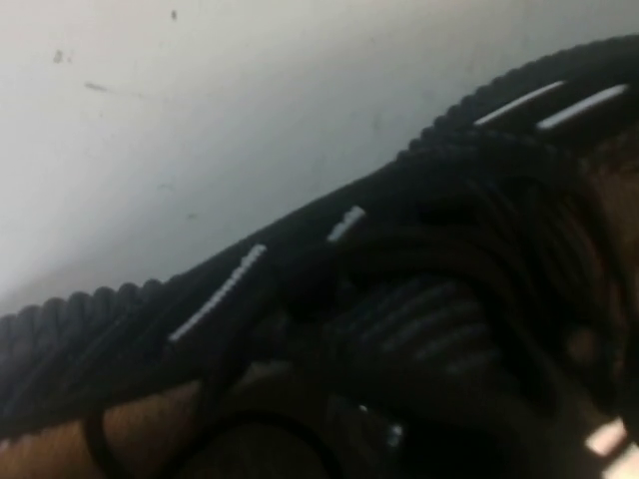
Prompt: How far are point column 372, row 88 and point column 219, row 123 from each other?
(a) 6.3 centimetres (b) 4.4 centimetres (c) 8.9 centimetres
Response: (b) 4.4 centimetres

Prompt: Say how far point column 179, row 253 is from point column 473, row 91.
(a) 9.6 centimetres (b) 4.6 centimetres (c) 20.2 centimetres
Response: (a) 9.6 centimetres

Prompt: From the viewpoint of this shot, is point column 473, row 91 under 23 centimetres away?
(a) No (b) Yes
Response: (b) Yes

